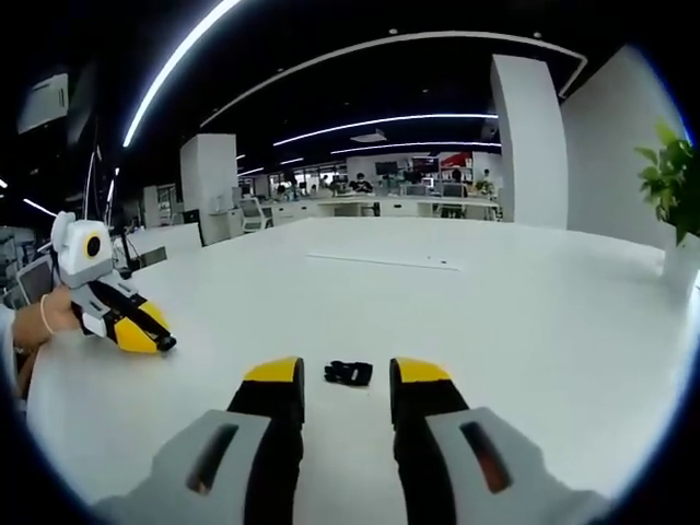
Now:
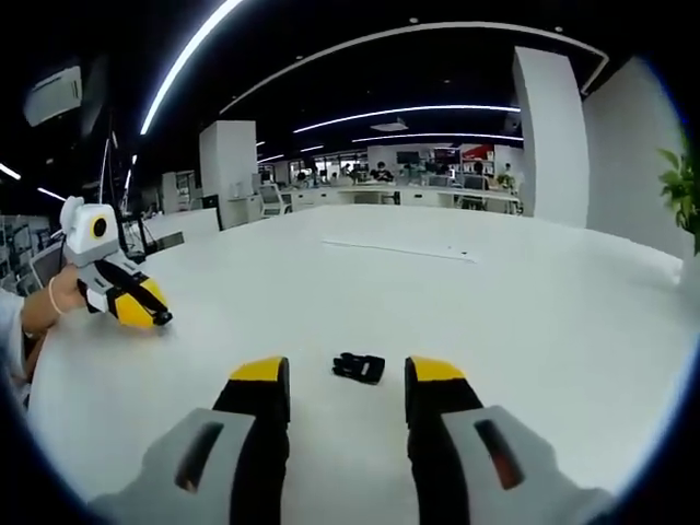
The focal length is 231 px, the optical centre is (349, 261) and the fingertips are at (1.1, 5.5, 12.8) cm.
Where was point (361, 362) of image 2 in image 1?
[350, 368]
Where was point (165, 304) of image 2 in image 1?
[167, 328]
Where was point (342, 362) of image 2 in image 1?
[333, 370]
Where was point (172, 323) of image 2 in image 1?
[175, 347]
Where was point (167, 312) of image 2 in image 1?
[170, 336]
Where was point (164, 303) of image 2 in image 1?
[166, 327]
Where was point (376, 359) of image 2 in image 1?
[365, 365]
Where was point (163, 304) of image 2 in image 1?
[165, 328]
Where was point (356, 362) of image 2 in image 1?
[345, 369]
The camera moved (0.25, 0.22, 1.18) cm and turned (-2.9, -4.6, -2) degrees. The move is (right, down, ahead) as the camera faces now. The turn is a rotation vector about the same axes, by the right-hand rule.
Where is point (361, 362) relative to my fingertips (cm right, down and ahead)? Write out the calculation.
In image 1: (350, 368)
Lens distortion: small
Without the rotation = (350, 368) rotated by (2.9, 4.6, 2) degrees = (365, 355)
Parallax in y = 355 - 362 = -7 px, too small to triangulate
Depth ≈ 13.4 cm
Right of the camera ≈ 0.7 cm
Down from the camera ≈ 6.2 cm
Offset = (right, down, depth) - fingertips = (0.7, 6.2, 13.4) - (1.1, 5.5, 12.8) = (-0.4, 0.7, 0.6) cm
Between the fingers? maybe
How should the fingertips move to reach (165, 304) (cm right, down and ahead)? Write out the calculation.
In image 1: (167, 328)
Lens distortion: too large to triangulate
Depth ≈ 17.8 cm
Right of the camera ≈ -18.8 cm
Down from the camera ≈ 4.4 cm
Offset = (right, down, depth) - fingertips = (-18.8, 4.4, 17.8) - (1.1, 5.5, 12.8) = (-19.9, -1.1, 5.0) cm
Between the fingers? no
